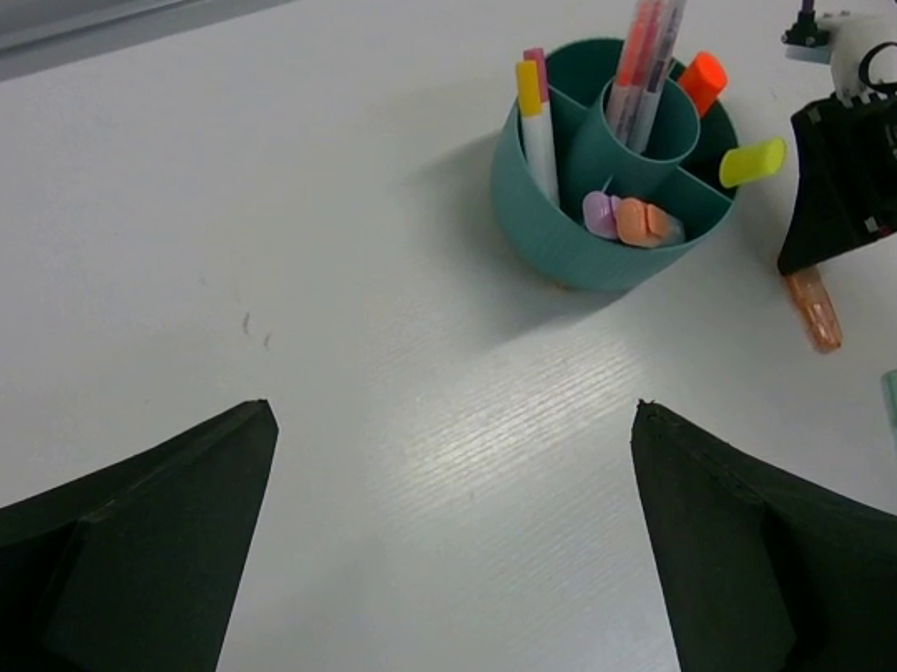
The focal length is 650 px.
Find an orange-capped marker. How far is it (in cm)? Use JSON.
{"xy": [705, 78], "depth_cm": 37.4}
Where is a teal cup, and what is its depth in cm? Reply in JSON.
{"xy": [548, 236], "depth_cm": 39.5}
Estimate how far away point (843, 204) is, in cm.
43.2
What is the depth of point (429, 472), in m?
0.403
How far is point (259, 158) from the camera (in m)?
0.440
